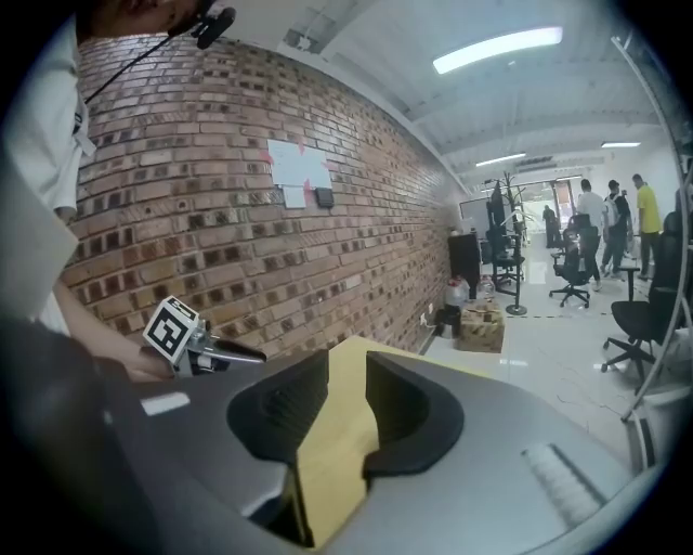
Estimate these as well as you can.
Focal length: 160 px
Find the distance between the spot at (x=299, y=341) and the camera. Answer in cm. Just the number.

61.4

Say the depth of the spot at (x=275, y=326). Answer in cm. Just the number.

55.4

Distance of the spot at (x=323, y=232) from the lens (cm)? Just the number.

71.4

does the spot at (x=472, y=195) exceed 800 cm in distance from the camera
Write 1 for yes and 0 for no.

0

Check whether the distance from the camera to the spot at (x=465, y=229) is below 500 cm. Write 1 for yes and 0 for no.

1

